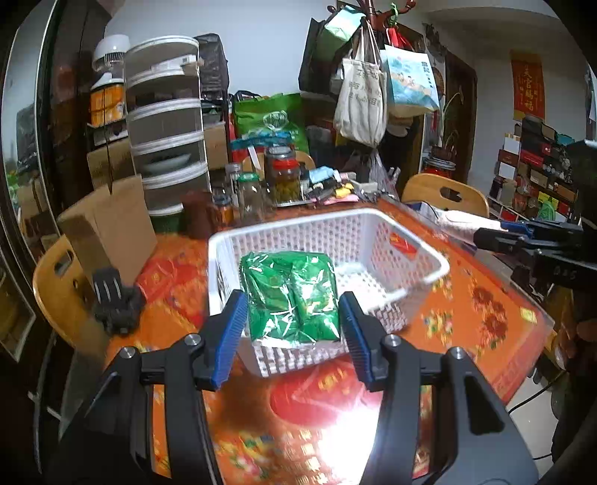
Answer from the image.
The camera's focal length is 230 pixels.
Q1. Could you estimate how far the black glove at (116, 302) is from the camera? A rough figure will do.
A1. About 0.30 metres.

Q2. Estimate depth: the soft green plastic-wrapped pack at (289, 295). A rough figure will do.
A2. About 0.12 metres.

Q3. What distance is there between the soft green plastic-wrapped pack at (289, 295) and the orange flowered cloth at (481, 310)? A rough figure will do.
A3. About 0.44 metres.

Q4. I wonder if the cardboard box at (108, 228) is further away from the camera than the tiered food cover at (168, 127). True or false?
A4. False.

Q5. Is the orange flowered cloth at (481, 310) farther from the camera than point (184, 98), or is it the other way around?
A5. Point (184, 98).

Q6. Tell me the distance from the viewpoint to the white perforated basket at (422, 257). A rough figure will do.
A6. About 0.31 metres.

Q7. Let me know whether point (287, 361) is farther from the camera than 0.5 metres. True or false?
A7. False.

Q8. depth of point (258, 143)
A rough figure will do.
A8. About 1.09 metres.

